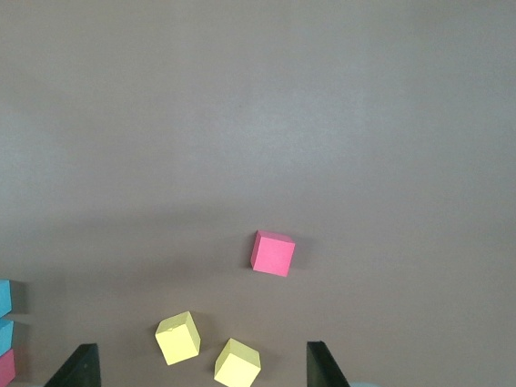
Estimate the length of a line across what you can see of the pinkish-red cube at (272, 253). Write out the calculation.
Actual size ~ 6.6 cm
Endpoints: (253, 249), (291, 257)
Size in pixels = sqrt((291 - 253)**2 + (257 - 249)**2) = 39 px
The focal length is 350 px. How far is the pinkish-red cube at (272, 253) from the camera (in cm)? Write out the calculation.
Distance from the camera = focal length * actual size / size in pixels = 350 * 6.6 / 39 = 59.2 cm
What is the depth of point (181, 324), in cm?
61.8
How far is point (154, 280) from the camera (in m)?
0.661
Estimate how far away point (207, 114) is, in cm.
61.5
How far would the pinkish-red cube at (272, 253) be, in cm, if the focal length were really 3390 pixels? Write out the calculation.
Distance from the camera = focal length * actual size / size in pixels = 3390 * 6.6 / 39 = 573.7 cm
